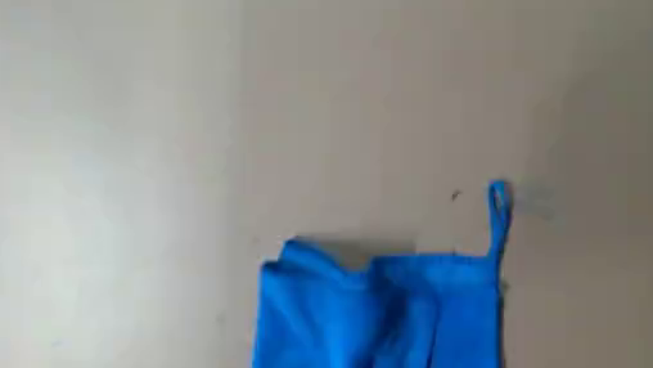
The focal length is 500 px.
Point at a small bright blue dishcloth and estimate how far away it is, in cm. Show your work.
Location: (375, 367)
Endpoints: (257, 326), (498, 340)
Size in the image = √((498 − 257)² + (340 − 326)²) = 241 px
True size ≈ 14.2 cm
Depth = focal length × true size ÷ size in the image = 500 × 14.2 ÷ 241 = 29.5 cm
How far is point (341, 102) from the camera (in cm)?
27.5
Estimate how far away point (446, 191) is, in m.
0.280
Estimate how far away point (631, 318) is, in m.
0.286
